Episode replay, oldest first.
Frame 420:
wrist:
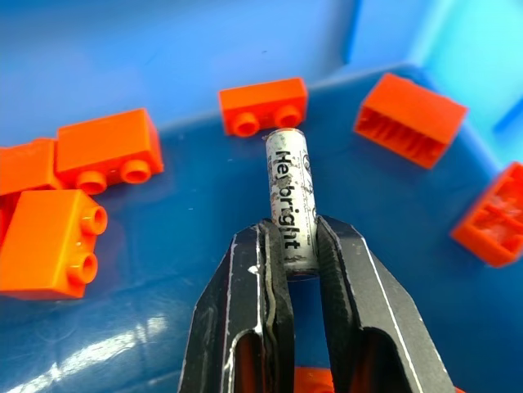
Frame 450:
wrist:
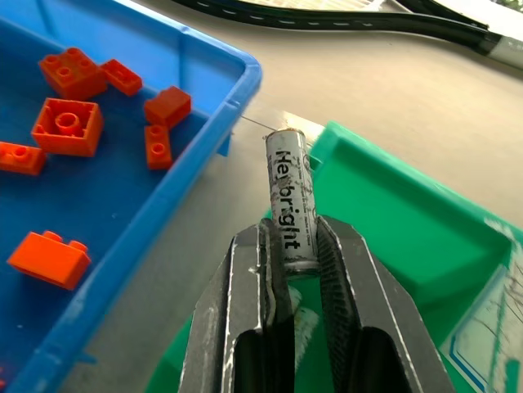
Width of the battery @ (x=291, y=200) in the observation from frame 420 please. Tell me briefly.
In reality, the battery @ (x=291, y=200) in the observation from frame 420 is 1.3 centimeters wide.

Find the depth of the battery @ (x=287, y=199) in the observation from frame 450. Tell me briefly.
Measured from the camera, the battery @ (x=287, y=199) in the observation from frame 450 is 9.7 centimeters away.

